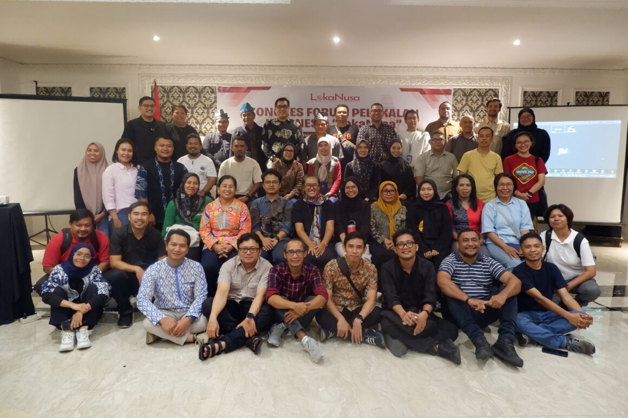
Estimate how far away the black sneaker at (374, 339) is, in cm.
302.5
